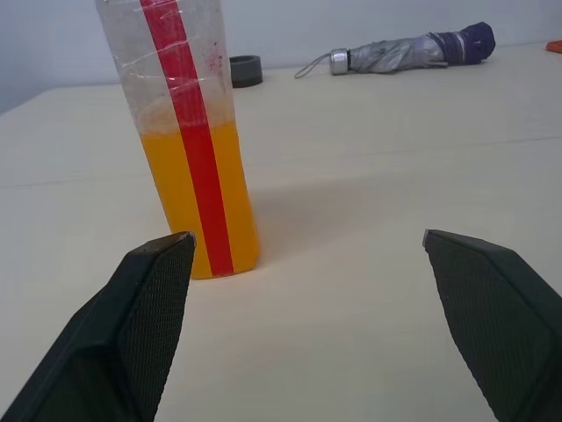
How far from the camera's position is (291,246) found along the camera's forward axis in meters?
0.197

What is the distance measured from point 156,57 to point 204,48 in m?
0.019

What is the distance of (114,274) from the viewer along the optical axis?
0.071 m

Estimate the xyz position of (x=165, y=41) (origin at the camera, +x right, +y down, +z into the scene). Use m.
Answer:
(-0.045, -0.067, 0.133)

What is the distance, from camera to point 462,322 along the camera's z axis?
0.083 m

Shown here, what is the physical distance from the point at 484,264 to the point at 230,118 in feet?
0.394

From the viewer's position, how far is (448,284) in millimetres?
90

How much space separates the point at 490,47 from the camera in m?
0.486

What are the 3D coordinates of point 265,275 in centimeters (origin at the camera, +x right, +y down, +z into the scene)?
(-0.8, 3.3, 18.0)

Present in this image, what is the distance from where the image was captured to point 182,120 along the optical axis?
14.8 cm

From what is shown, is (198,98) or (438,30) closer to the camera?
(198,98)

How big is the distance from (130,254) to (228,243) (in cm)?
10.1

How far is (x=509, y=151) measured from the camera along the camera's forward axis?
269mm

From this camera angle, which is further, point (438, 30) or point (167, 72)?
point (438, 30)

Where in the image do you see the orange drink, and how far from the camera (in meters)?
[198,192], 0.163 meters

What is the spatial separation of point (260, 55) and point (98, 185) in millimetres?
401

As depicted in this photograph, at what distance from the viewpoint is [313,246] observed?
0.642ft

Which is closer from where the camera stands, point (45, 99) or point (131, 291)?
point (131, 291)
